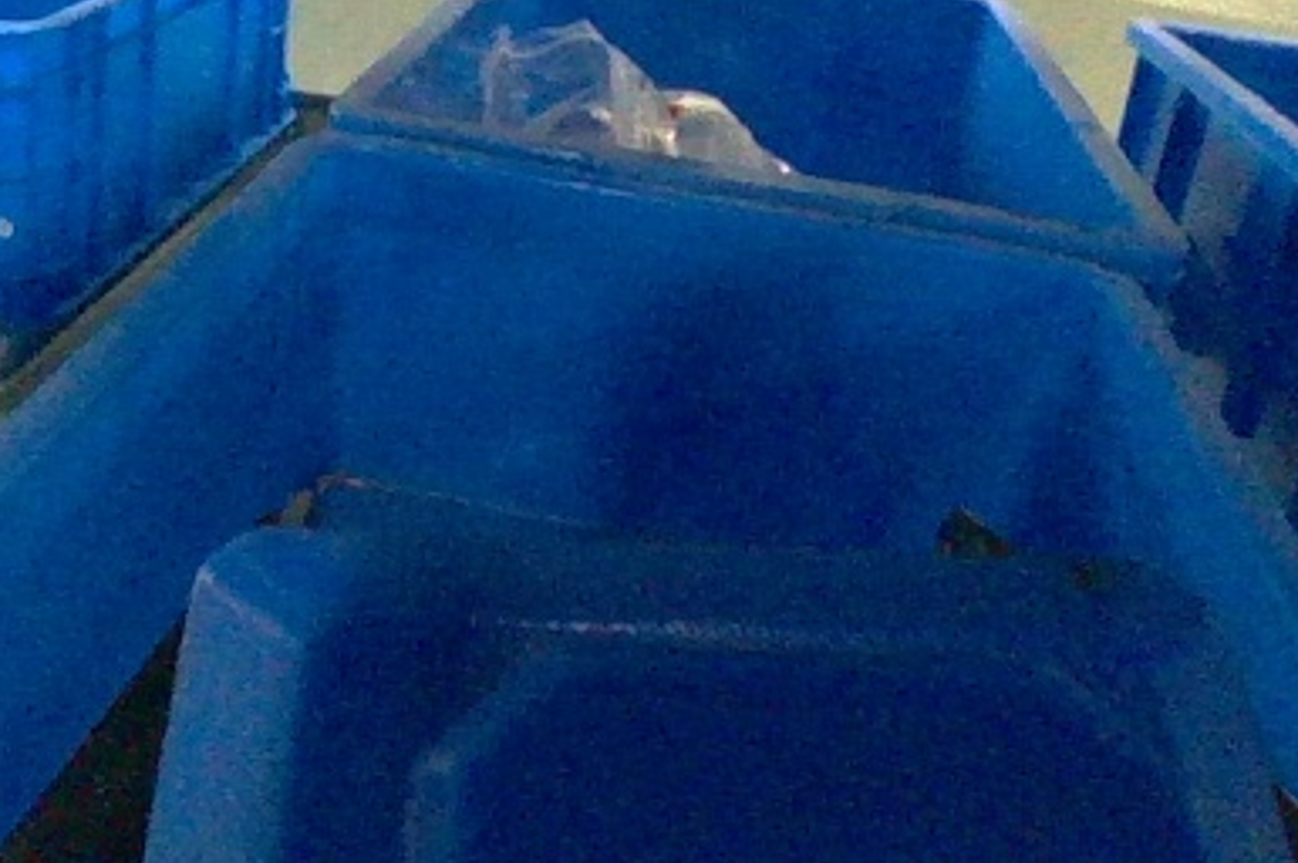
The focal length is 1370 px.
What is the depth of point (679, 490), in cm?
56.9
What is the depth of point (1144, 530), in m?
0.412
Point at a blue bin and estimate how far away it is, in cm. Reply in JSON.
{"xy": [915, 102], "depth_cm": 95.4}
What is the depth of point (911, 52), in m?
0.946
